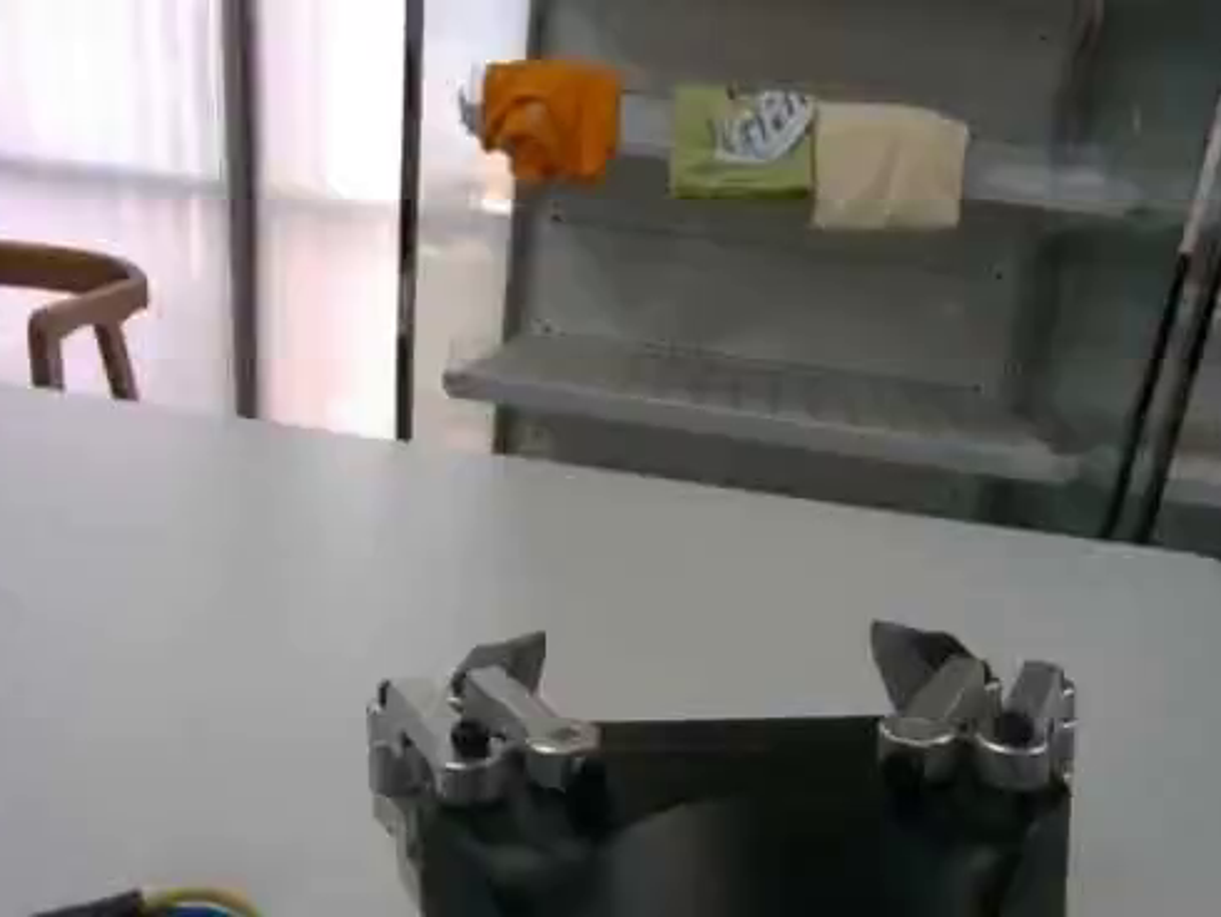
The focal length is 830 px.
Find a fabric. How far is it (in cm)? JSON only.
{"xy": [888, 148], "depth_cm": 106.7}
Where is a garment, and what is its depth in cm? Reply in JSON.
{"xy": [743, 133], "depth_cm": 107.6}
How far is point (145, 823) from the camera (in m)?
0.251
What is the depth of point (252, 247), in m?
1.829
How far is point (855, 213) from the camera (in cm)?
107.8
